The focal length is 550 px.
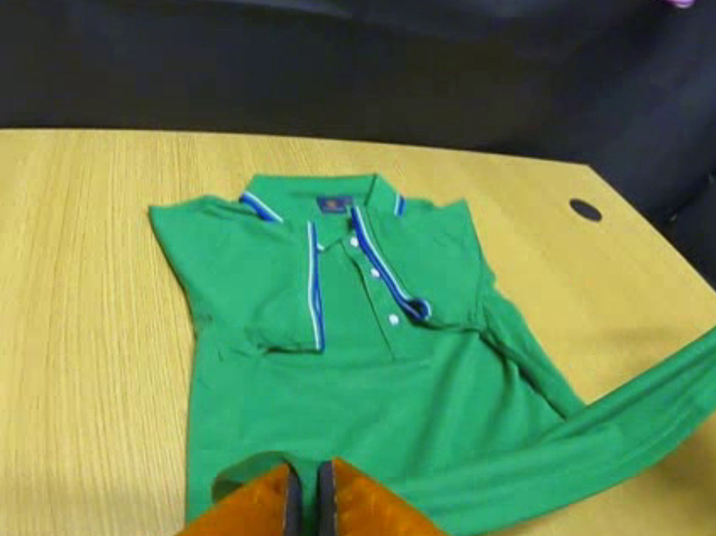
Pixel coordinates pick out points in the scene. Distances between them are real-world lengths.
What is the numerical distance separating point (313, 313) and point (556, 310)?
0.787 feet

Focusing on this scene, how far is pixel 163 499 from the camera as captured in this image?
0.826 feet

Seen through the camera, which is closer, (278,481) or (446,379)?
(278,481)

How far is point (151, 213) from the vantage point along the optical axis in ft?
1.39

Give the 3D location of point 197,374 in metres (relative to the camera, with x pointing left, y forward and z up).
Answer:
(0.098, 0.316, -0.075)

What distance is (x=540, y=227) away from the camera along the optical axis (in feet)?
1.97

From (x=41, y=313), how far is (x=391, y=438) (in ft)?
0.81

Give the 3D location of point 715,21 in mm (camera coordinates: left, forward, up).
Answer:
(-578, 634, 436)

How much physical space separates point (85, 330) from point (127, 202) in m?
0.16

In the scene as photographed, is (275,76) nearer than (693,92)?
Yes

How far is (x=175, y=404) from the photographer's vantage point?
30.1 cm

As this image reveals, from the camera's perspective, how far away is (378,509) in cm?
11.9

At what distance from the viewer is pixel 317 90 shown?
0.58 metres

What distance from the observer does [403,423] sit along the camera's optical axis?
13.04 inches

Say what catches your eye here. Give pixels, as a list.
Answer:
- sleeve (630, 421)

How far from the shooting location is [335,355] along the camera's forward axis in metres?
0.36

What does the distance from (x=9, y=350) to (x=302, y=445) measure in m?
0.20

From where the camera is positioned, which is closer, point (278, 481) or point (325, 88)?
point (278, 481)
